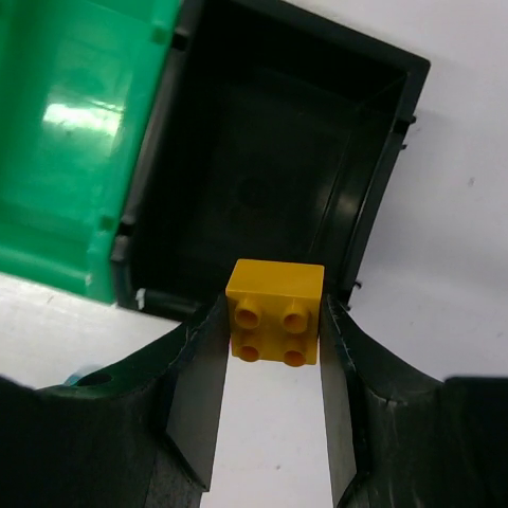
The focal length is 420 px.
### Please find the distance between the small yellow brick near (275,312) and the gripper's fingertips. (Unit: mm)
The distance separating the small yellow brick near (275,312) from the fingertips is 11 mm.

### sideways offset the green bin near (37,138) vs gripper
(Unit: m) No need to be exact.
Centering the tool tip on the green bin near (37,138) calls for a sideways translation of 0.15 m left.

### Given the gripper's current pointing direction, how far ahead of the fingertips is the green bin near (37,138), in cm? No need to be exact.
Only counting the approach direction, the green bin near (37,138) is forward of the fingertip plane by 14 cm.

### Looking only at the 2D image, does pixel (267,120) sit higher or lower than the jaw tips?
Pixel (267,120) is higher in the 2D image.

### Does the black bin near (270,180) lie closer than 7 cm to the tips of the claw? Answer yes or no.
no

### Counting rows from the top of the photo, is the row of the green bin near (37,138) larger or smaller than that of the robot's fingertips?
The row number is smaller for the green bin near (37,138).

